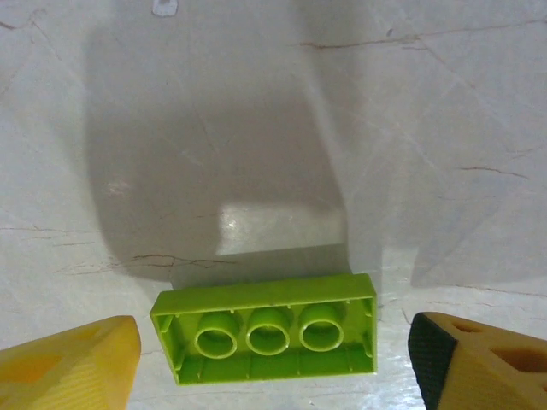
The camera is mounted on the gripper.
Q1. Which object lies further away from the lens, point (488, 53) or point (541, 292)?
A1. point (541, 292)

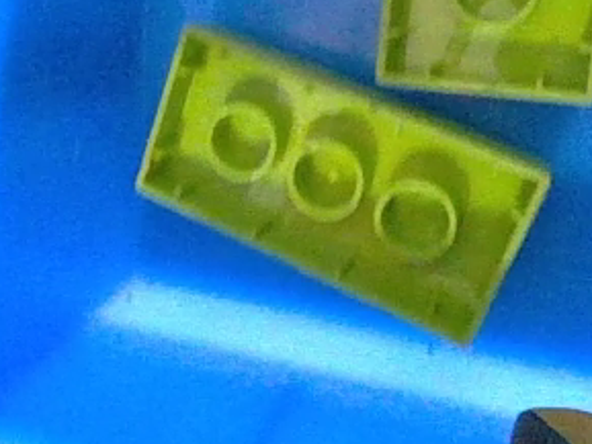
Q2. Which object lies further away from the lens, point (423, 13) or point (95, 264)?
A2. point (95, 264)

